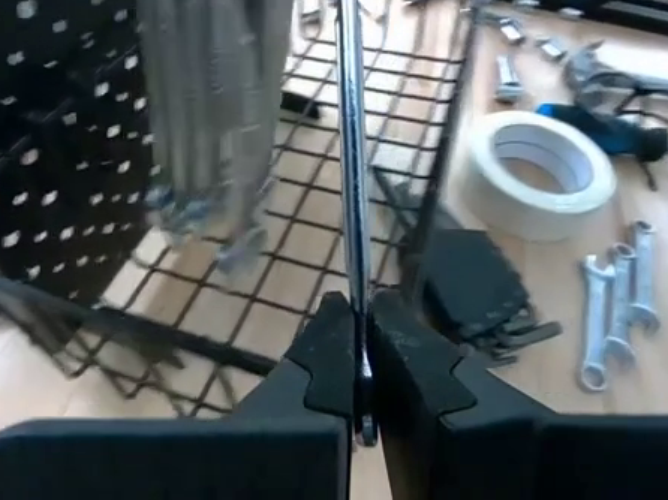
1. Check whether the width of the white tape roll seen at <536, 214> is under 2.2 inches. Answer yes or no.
No
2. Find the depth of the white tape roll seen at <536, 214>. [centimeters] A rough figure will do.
36 centimeters
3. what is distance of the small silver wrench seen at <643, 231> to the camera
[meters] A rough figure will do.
0.39 meters
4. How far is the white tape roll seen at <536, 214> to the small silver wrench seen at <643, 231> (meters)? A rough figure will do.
0.11 meters
